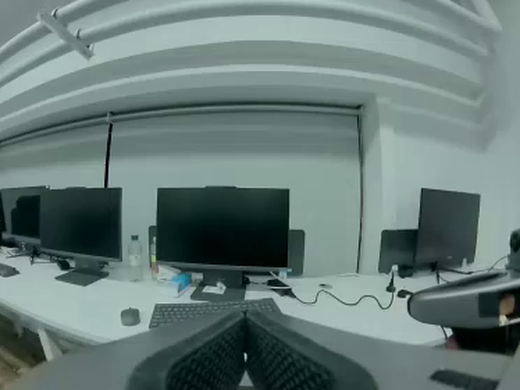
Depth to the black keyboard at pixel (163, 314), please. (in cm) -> 60.2
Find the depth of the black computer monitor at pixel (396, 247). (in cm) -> 95.2
